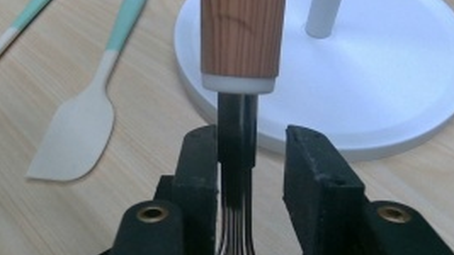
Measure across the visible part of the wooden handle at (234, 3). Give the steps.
Real span ≈ 2.0 cm
Endpoints: (201, 3), (284, 3)
Span in the image = 284 − 201 = 83 px
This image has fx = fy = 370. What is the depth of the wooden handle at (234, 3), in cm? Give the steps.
Depth = focal length × real span ÷ span in the image = 370 × 2.0 ÷ 83 = 8.9 cm
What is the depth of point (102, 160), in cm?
21.9
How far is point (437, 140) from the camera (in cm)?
22.2
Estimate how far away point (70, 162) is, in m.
0.218
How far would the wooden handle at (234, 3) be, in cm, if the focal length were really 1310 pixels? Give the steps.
Depth = focal length × real span ÷ span in the image = 1310 × 2.0 ÷ 83 = 31.6 cm
